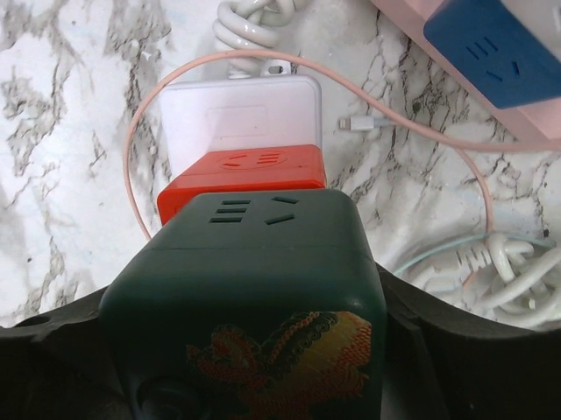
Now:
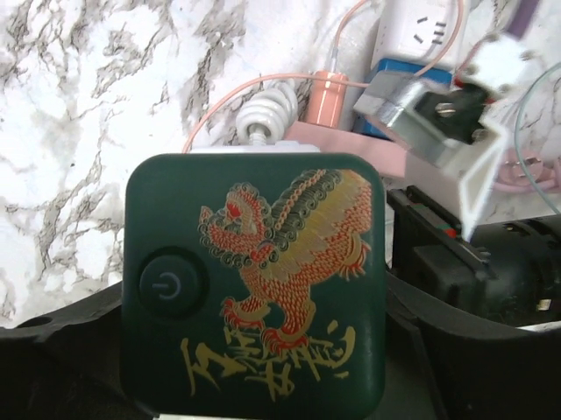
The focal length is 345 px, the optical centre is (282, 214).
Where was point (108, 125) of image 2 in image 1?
[48, 205]
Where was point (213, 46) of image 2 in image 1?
[135, 63]
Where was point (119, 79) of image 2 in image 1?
[37, 143]
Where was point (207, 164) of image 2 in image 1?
moved
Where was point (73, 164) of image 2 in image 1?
[29, 259]
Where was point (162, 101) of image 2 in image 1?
[98, 157]
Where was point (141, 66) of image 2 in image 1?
[56, 120]
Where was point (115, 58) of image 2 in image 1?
[21, 118]
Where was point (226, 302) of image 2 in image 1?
moved
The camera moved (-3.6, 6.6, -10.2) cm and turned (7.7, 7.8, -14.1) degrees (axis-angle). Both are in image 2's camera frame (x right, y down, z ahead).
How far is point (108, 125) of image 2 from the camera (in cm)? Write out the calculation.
In image 1: (48, 205)
Lens distortion: small
With the camera's turn undone = (48, 205) rotated by (-7.7, -7.8, 14.1) degrees = (-21, 184)
Parallax in x = -21 - 108 = -129 px
Pixels from centre = -21 - 282 = -303 px
Depth = (focal length * move right - pixels from centre * move ahead) / parallax = (345 * (-3.6) - (-303) * (-10.2)) / (-129) = (-1242 - 3090.6) / (-129) = -4332.6 / (-129) = 33.6 cm
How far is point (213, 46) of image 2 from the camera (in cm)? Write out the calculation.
In image 1: (135, 63)
Lens distortion: small
With the camera's turn undone = (135, 63) rotated by (-7.7, -7.8, 14.1) degrees = (124, 71)
Parallax in x = 124 - 213 = -89 px
Pixels from centre = 124 - 282 = -158 px
Depth = (focal length * move right - pixels from centre * move ahead) / parallax = (345 * (-3.6) - (-158) * (-10.2)) / (-89) = (-1242 - 1611.6) / (-89) = -2853.6 / (-89) = 32.1 cm
